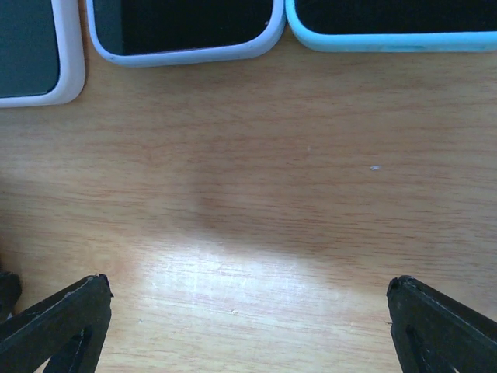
Operator: For alignment with the phone at (144,33), how should the TCP move sideways and vertically in the tool frame?
Robot: left 0.038 m, up 0.073 m
Operator: Measured only along the gripper's pointing direction, how far away from the fingertips is the phone at (144,33)?
Robot: 0.052 m
